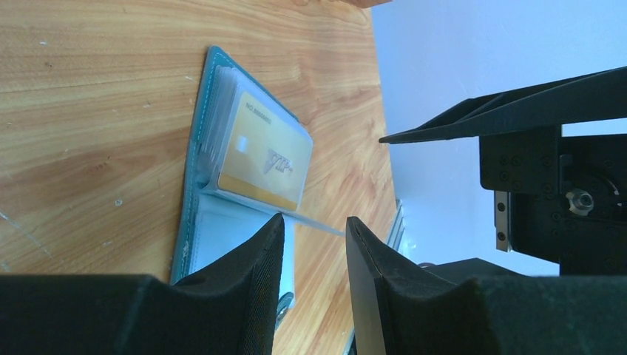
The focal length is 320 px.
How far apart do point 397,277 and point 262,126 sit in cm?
13.6

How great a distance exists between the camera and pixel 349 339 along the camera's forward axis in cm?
37.0

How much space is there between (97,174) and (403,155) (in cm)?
64.3

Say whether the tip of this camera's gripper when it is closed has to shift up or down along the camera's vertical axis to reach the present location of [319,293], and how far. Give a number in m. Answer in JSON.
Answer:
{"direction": "down", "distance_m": 0.088}

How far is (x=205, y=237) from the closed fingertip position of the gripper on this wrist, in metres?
0.059

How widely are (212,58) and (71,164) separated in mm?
96

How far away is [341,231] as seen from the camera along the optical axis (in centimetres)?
36.6

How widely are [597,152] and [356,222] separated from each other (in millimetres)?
137

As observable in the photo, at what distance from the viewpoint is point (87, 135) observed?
0.119 m

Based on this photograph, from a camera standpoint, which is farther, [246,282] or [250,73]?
[250,73]

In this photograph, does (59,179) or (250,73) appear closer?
(59,179)

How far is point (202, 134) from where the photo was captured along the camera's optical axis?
0.548ft

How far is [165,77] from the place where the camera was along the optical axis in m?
0.154

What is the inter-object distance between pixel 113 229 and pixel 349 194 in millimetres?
299

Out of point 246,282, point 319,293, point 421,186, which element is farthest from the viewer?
point 421,186

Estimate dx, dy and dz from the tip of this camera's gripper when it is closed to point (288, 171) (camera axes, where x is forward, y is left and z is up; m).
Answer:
(0.071, 0.020, 0.025)

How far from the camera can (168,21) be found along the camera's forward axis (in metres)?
0.157

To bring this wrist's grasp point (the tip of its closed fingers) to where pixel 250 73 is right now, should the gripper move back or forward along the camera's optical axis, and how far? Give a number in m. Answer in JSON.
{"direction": "forward", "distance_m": 0.070}

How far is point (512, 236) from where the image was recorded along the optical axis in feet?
0.684

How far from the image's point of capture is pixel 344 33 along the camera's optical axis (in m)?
0.420

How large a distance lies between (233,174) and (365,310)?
110 mm

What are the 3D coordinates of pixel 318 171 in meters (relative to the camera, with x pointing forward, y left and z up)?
(0.316, 0.001, 0.009)

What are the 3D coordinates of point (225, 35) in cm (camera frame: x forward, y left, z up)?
(19.6, 5.8, 8.9)

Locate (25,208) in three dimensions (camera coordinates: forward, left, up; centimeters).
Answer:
(10.1, 9.4, -0.9)

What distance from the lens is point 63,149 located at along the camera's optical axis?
0.366 feet

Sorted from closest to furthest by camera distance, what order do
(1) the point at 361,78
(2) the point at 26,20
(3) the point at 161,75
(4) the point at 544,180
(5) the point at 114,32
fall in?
(2) the point at 26,20 → (5) the point at 114,32 → (3) the point at 161,75 → (4) the point at 544,180 → (1) the point at 361,78
